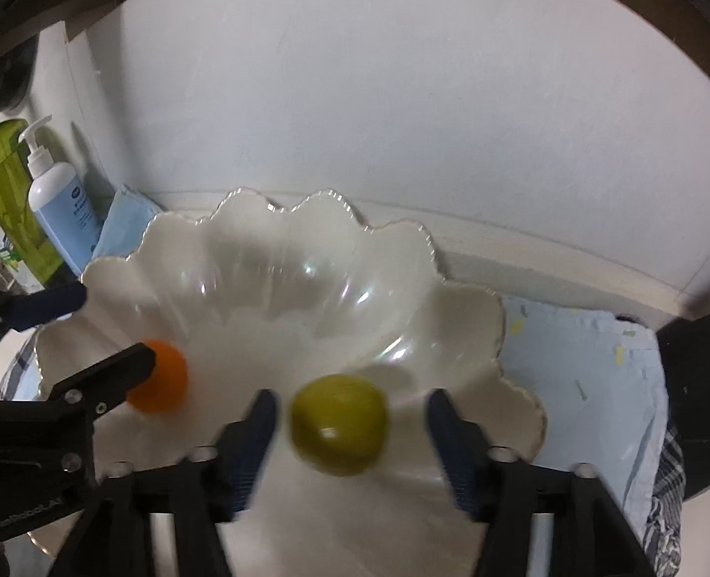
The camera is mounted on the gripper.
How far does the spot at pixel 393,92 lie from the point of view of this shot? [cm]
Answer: ~14.6 cm
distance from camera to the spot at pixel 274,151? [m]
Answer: ~0.189 m
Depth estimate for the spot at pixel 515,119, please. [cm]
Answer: ~13.9 cm
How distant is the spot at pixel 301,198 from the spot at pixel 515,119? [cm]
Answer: ~15.2 cm
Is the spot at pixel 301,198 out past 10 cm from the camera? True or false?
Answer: true
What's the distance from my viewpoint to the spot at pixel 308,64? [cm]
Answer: ~13.9 cm
